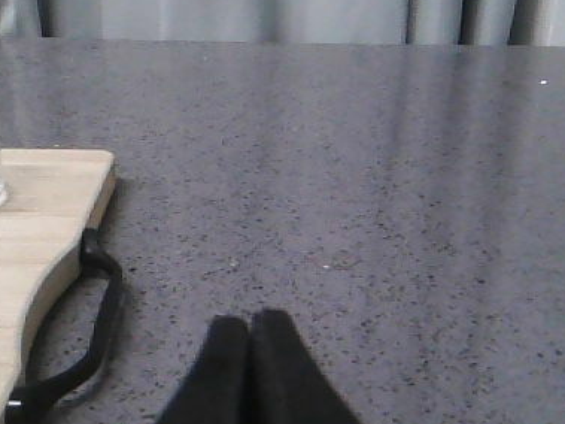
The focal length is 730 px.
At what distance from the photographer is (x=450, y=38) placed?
0.69m

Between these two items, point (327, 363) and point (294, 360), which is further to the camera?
point (327, 363)

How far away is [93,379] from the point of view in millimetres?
247

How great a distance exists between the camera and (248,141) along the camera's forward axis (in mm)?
448

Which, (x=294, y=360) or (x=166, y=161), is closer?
(x=294, y=360)

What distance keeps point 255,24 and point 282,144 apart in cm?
26.6

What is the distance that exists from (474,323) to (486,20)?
1.533 feet

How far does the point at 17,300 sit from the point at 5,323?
0.044 feet

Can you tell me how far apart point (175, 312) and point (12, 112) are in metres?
0.27

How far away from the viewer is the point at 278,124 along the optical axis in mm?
477

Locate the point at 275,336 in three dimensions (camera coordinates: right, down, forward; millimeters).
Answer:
(-1, 17, 104)

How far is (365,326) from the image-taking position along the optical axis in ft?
0.92

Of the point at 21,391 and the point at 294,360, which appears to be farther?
the point at 21,391

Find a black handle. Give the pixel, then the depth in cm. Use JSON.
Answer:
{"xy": [109, 315], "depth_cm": 26.1}

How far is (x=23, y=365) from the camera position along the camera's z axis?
22.6 cm

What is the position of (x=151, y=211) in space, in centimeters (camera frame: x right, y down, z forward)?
(-6.5, 0.0, 35.9)

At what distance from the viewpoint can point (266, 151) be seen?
43.4 centimetres

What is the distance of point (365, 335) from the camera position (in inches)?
10.89
